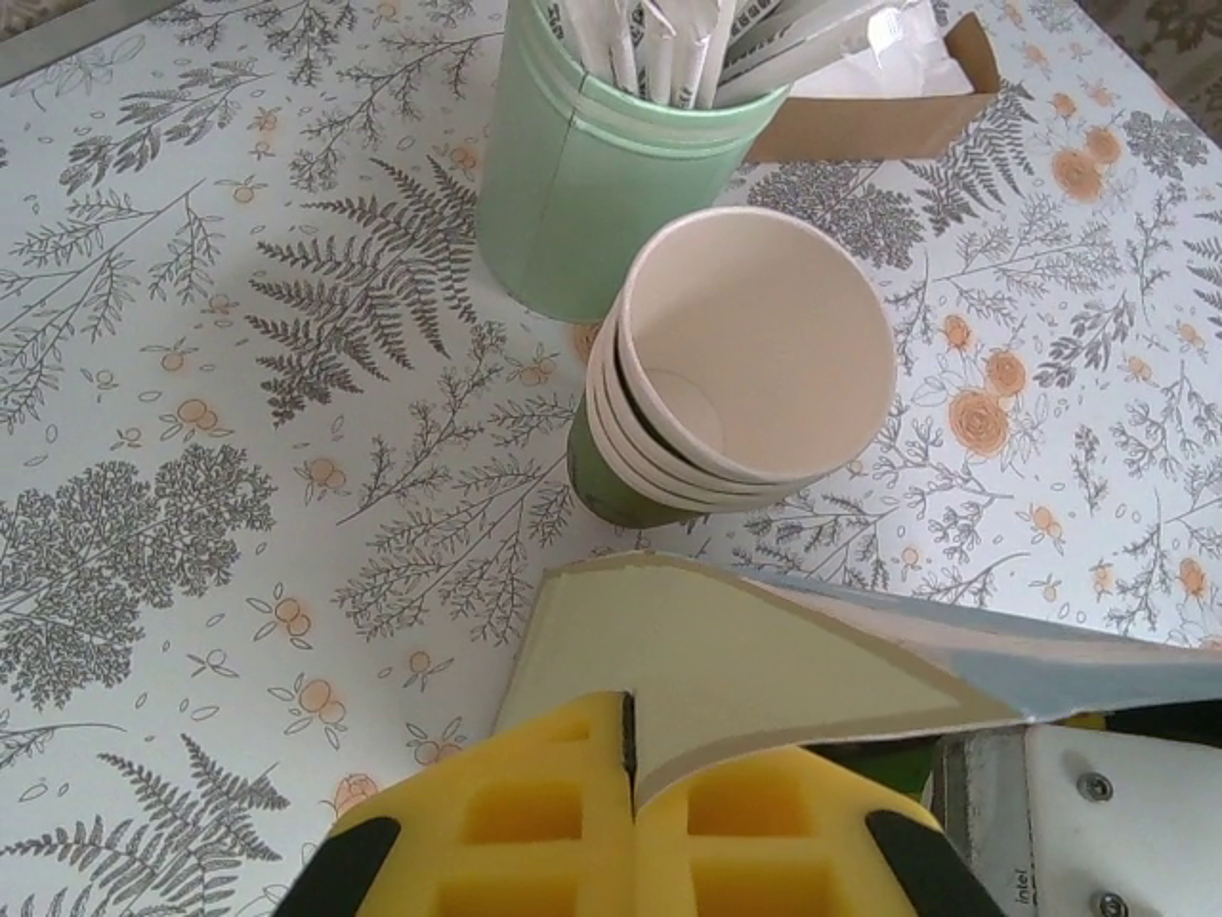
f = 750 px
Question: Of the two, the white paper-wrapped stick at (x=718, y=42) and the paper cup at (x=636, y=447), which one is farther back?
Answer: The paper cup.

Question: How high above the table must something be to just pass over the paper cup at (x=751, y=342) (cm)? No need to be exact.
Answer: About 16 centimeters.

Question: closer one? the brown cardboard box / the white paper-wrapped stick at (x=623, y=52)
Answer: The white paper-wrapped stick.

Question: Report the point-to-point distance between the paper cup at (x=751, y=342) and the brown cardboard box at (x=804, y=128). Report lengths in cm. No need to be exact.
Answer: About 20 centimeters.

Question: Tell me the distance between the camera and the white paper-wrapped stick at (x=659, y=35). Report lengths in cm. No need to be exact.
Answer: About 19 centimeters.

